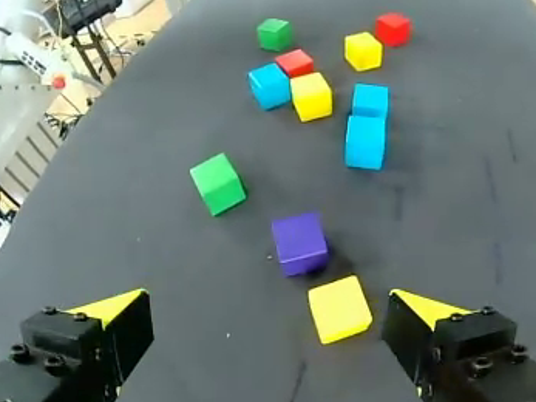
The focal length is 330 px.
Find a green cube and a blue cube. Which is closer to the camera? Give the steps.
Green cube: pixel (217, 180), depth ≈ 23.6 cm
Blue cube: pixel (268, 82), depth ≈ 29.9 cm
Comparison: 23.6 < 29.9
Closer to the camera: green cube
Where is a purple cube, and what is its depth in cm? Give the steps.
Location: (298, 238)
Endpoints: (294, 217), (307, 271)
Apparent size = √((307 - 294)² + (271 - 217)²) = 56 px
Real size ≈ 3.6 cm
Distance from the camera = focal length × real size / apparent size = 330 × 3.6 / 56 = 21.2 cm
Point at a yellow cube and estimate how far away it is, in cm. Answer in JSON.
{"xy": [340, 311], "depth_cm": 17.0}
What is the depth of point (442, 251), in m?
0.210
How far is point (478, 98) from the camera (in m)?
0.295
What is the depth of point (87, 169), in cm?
30.7
